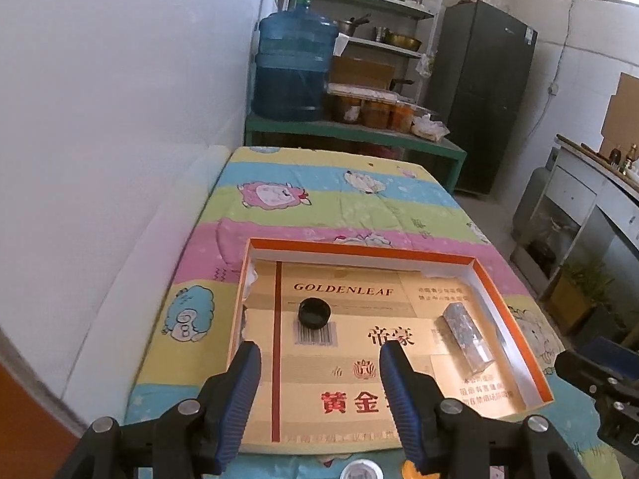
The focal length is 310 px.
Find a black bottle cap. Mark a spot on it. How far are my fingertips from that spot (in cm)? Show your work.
Where the fingertips would meet: pixel (320, 348), depth ≈ 13.1 cm
Black bottle cap: pixel (313, 311), depth ≈ 28.4 cm
Forward = object depth - fingertip depth = 28.4 - 13.1 = 15.3 cm
Right of the fingertips ≈ -0.7 cm
Down from the fingertips ≈ 0.5 cm
Straight-line distance = sqrt(forward^2 + right^2 + down^2) = sqrt(15.3^2 + (-0.7)^2 + 0.5^2) = 15.3 cm
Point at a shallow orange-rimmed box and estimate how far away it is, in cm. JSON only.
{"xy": [321, 398], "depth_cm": 23.3}
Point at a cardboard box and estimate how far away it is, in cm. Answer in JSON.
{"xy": [346, 69], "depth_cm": 92.4}
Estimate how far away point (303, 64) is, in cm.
82.9
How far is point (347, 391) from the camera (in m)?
0.24
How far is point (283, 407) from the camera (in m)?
0.22
